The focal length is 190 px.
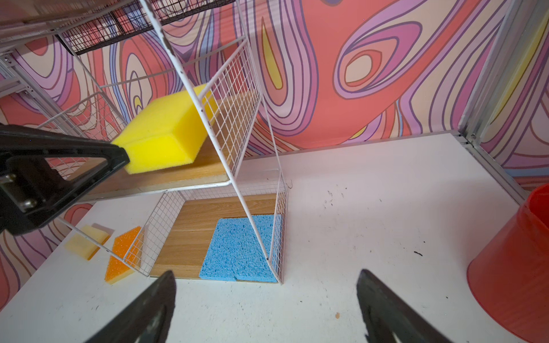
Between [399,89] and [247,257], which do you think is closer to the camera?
[247,257]

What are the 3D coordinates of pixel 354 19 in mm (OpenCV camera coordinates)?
(190, -296, 400)

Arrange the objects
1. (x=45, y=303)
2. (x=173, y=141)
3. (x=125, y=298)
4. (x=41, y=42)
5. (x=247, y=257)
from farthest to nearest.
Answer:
(x=41, y=42) > (x=45, y=303) > (x=125, y=298) > (x=247, y=257) > (x=173, y=141)

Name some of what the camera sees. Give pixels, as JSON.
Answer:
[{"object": "orange sponge", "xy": [121, 252]}]

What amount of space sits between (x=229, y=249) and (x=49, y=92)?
2.528ft

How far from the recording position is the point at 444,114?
0.49 m

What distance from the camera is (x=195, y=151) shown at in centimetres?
16.5

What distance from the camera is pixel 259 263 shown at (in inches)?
13.69

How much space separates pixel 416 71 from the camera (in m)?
0.44

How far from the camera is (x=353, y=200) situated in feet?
1.38

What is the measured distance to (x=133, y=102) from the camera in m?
0.61

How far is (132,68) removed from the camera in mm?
541

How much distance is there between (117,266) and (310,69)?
0.63m

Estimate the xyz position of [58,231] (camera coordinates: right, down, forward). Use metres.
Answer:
(-0.679, 0.188, 0.637)

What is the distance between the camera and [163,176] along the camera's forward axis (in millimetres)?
210

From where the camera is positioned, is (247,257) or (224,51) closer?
(247,257)

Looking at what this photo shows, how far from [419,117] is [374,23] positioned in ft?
0.84

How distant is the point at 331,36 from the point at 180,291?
59.7 centimetres
